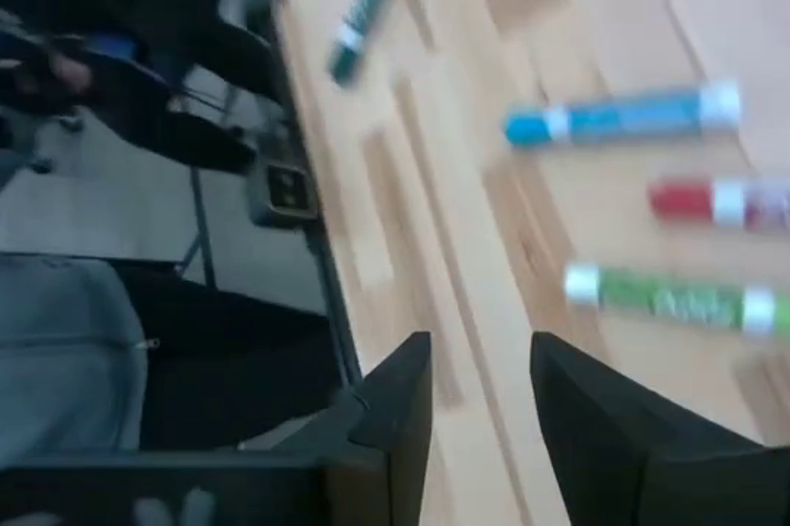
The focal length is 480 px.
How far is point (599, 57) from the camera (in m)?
0.263
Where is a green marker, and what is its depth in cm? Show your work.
Location: (705, 306)
Opposite edges: (706, 326), (712, 284)
Size in the image = √((712 - 706)² + (326 - 284)²) = 42 px
Physical size ≈ 2.0 cm
Depth = focal length · physical size / size in the image = 480 · 2.0 / 42 = 22.9 cm
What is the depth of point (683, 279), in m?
0.231
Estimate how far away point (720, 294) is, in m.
0.217
